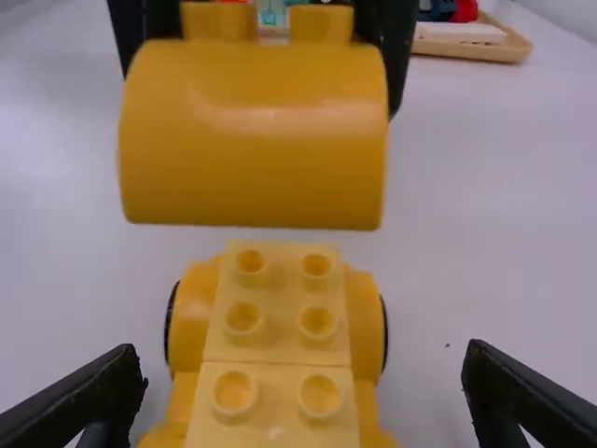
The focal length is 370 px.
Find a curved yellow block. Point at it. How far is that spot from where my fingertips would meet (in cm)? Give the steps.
Where the fingertips would meet: pixel (302, 362), depth ≈ 9.5 cm
Curved yellow block: pixel (243, 133), depth ≈ 4.6 cm
Ahead = object depth - fingertip depth = 4.6 - 9.5 = -4.9 cm
Right of the fingertips ≈ -0.8 cm
Down from the fingertips ≈ -4.7 cm
Distance = √(ahead² + right² + down²) = √((-4.9)² + (-0.8)² + (-4.7)²) = 6.8 cm
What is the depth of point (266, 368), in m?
0.073
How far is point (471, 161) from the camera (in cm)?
22.3
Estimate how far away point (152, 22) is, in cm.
5.4
